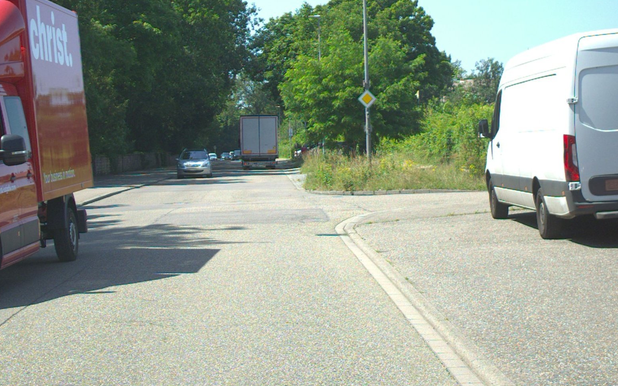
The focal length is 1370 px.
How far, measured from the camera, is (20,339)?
34.7 feet

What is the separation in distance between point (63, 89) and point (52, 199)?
1.65 m

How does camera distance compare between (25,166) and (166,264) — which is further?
(166,264)

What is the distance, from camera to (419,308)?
40.5 feet

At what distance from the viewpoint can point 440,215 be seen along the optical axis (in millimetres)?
24502

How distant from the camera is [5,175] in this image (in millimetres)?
13900

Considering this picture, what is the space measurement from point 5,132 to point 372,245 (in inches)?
272

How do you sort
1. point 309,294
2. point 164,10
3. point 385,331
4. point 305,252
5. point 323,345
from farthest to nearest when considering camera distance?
point 164,10 > point 305,252 > point 309,294 > point 385,331 > point 323,345

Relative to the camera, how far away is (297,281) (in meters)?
14.6

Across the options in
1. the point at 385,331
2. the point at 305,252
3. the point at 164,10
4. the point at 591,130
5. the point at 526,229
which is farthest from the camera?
the point at 164,10

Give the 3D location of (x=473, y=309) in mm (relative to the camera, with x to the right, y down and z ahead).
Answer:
(1421, 1005, 11877)

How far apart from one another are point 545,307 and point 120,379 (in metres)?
4.44

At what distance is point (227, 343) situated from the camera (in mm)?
10254

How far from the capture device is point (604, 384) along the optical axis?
821 cm

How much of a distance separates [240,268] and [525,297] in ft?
15.0

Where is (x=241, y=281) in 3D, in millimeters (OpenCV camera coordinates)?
(-719, 942, 14657)

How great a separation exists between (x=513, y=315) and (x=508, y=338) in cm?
123

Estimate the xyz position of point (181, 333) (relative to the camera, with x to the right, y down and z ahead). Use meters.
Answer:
(-1.00, 1.10, 10.77)

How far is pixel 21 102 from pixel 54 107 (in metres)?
0.85

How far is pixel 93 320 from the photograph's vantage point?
1159 cm

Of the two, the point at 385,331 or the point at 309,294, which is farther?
the point at 309,294

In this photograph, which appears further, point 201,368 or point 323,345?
point 323,345

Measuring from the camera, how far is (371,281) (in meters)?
14.6
